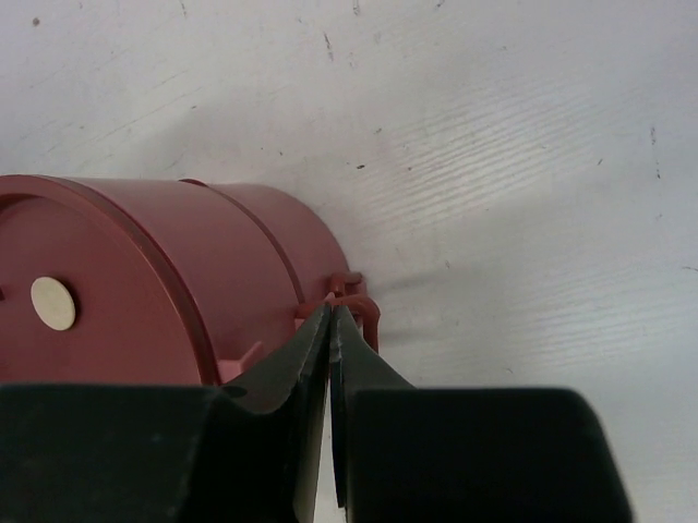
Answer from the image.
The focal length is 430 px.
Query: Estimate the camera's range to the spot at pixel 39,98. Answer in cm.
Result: 32
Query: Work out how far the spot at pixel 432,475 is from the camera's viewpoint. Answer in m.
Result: 0.03
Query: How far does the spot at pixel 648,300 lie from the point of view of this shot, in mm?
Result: 206
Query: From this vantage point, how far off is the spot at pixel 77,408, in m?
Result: 0.03
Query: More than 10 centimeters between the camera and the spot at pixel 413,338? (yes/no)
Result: Yes
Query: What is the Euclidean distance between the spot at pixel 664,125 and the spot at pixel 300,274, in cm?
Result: 18
